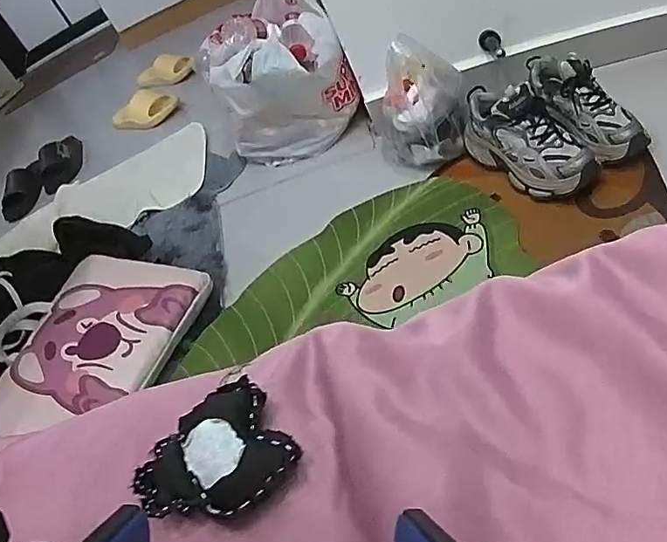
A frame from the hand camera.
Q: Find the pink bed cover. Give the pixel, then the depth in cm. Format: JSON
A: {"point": [558, 416], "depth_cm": 21.4}
